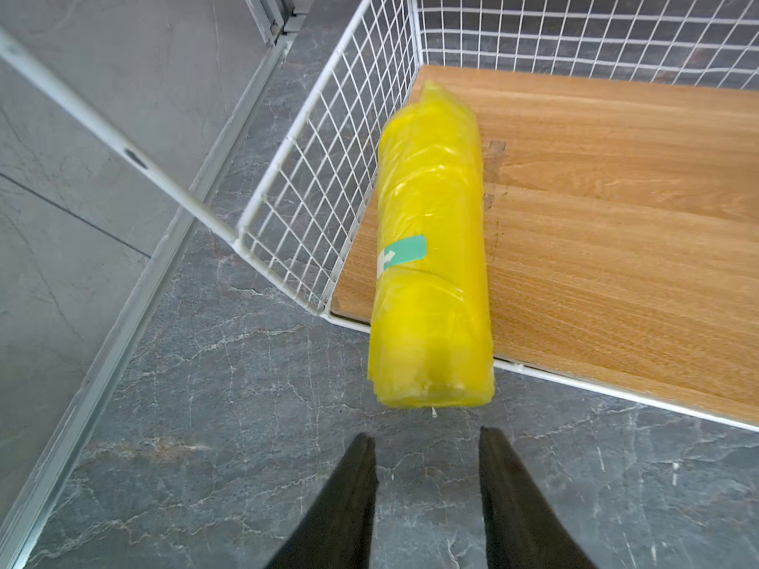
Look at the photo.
How far should the jaws open to grab the shelved roll at (430, 236)?
a. 0.044 m b. 0.027 m
Answer: a
What's the overall length of the shelved roll at (430, 236)?
a. 0.385 m b. 0.134 m c. 0.227 m
Answer: b
Kindly provide the distance between the shelved roll at (430, 236) and the shelf at (662, 222).
a. 0.273 m b. 0.193 m c. 0.387 m d. 0.136 m
Answer: d
Which is nearest the camera out of the shelved roll at (430, 236) and the shelf at (662, 222)?
a. the shelf b. the shelved roll
Answer: b
